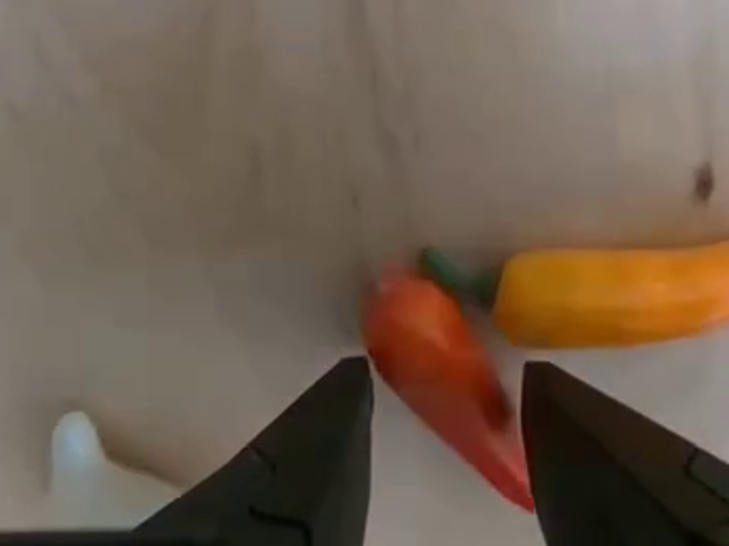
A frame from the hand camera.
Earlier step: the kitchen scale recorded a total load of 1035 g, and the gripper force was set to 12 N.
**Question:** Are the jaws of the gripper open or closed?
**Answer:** The jaws of the gripper are open.

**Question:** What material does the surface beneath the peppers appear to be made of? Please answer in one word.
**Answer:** Wood

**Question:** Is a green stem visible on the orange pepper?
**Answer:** Yes, a green stem is visible on the orange pepper.

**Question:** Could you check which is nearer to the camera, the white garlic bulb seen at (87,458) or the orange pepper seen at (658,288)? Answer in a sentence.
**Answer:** Between the white garlic bulb seen at (87,458) and the orange pepper seen at (658,288), the one closer to the camera is the orange pepper.

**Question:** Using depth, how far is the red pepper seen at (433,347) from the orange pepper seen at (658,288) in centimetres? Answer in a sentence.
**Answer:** A string stretched from the red pepper seen at (433,347) to the orange pepper seen at (658,288) would measure 3.3 centimeters.

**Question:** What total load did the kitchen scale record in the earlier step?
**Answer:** 1035 g

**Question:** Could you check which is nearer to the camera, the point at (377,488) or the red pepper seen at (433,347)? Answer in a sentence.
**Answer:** Of the point at (377,488) and the red pepper seen at (433,347), the shallower in depth is the red pepper seen at (433,347).

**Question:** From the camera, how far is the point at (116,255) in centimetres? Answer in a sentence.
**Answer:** The point at (116,255) is at a depth of 11.0 centimeters.

